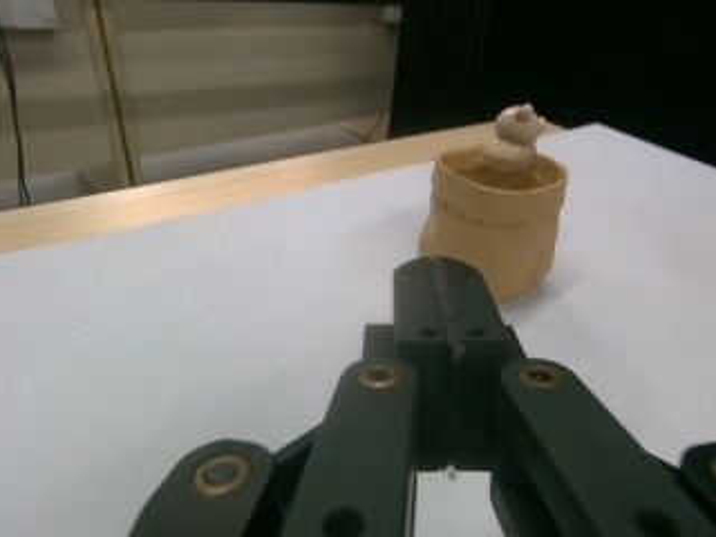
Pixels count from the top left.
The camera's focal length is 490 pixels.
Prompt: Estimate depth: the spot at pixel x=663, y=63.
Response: 36 inches.

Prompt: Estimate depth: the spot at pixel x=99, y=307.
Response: 10 inches.

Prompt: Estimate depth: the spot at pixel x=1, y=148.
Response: 45 inches.

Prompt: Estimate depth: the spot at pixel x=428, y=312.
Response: 3 inches.

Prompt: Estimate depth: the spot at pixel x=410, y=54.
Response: 50 inches.

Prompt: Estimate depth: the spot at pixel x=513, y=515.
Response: 3 inches.

